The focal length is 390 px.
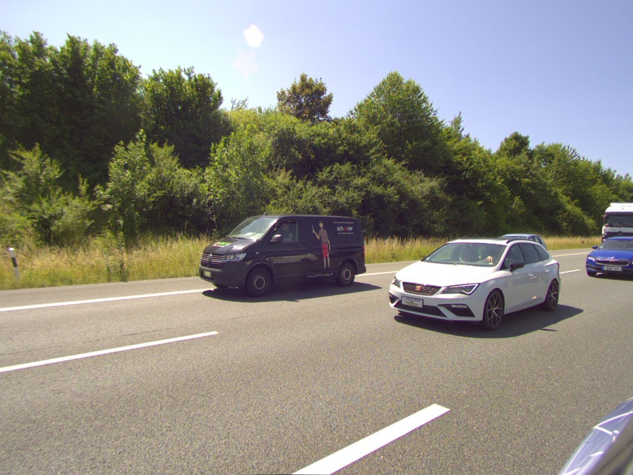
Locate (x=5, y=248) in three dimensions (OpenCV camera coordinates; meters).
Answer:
(-10.20, 0.34, 12.27)

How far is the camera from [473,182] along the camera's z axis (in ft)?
117

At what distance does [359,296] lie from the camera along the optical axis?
30.4 ft

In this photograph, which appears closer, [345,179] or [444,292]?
[444,292]

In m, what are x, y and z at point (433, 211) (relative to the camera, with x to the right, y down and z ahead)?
(8.89, -1.91, 30.61)

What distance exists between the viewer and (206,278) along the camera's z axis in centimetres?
928

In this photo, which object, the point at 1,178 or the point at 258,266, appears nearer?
the point at 258,266

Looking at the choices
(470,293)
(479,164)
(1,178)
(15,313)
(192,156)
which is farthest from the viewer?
(479,164)

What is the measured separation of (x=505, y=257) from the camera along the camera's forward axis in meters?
6.99

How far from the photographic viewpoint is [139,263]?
495 inches

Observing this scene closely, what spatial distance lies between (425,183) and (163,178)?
62.7 feet

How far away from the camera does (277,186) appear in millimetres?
22870

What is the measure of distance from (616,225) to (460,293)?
34.2 m

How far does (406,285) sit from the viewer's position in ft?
22.5

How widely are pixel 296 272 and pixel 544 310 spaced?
530cm

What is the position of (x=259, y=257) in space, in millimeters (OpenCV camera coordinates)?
(-1322, 439, 8944)

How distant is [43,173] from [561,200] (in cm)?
6196

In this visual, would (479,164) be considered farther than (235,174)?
Yes

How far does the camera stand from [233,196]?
58.9 ft

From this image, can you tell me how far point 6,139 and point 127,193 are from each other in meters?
7.11

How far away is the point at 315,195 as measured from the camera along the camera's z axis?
24300 mm

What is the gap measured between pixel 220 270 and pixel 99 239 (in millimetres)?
9230

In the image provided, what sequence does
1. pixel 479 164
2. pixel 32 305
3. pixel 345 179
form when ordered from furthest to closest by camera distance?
pixel 479 164, pixel 345 179, pixel 32 305
